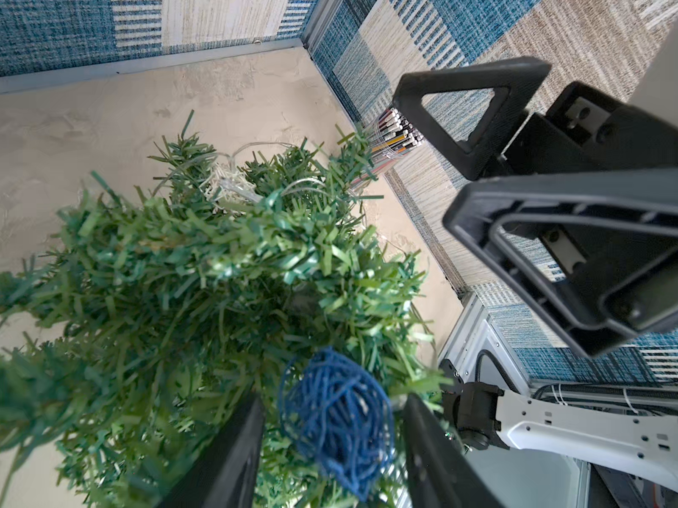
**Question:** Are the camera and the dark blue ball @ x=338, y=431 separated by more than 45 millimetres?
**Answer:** Yep

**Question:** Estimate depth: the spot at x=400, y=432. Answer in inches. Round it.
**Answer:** Approximately 4 inches.

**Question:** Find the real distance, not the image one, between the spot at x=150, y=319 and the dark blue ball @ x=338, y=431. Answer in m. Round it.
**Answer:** Around 0.08 metres, point to point.

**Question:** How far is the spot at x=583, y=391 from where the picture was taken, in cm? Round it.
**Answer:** About 69 centimetres.

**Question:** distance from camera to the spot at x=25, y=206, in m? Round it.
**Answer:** 0.32 metres or so.

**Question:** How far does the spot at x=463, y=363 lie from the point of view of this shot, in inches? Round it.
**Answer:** It's roughly 26 inches from the lens.

